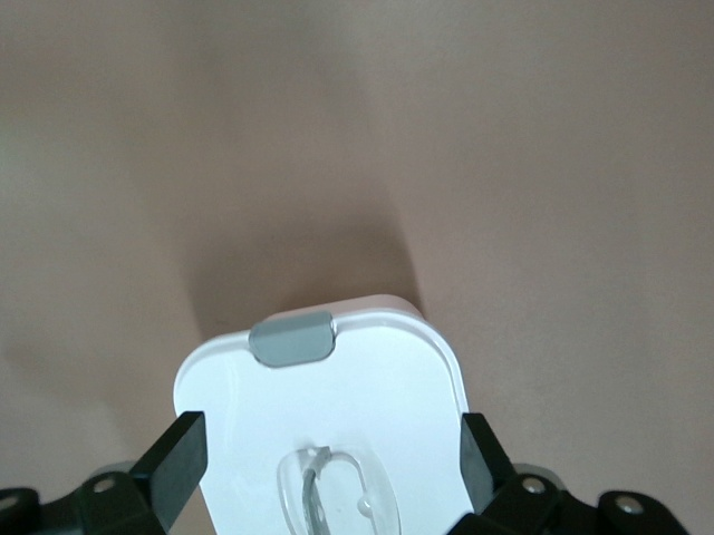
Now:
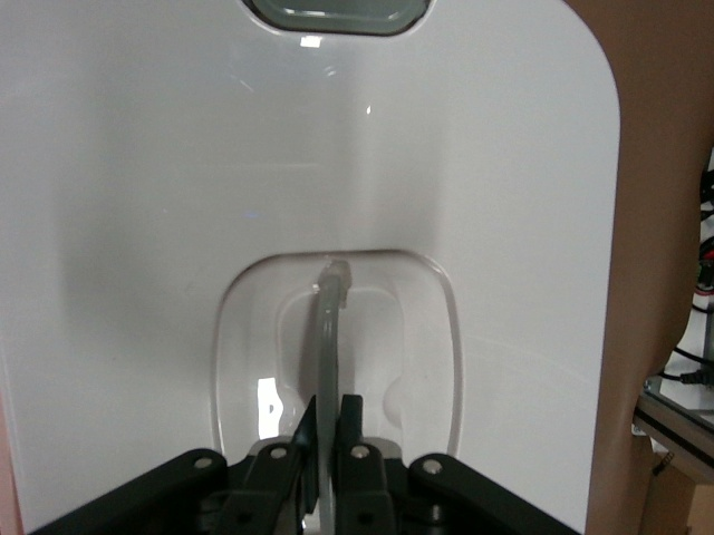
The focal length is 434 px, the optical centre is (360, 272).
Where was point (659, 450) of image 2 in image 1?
out of view
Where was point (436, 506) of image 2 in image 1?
on the gripper
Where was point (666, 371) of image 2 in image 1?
out of view
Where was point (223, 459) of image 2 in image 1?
on the gripper
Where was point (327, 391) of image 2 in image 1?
moved
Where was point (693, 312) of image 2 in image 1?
out of view
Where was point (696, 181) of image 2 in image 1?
out of view
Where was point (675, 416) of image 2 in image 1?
out of view
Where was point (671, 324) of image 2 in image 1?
out of view
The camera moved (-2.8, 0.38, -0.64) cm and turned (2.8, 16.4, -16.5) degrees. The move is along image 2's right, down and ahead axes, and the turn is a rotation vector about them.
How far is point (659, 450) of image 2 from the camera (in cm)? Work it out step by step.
Match in image 1: out of view, so can't triangulate
Depth ~ 54.1 cm
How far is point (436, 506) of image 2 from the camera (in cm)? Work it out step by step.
Match in image 1: it moves with the camera, so can't triangulate
Depth ~ 10.3 cm
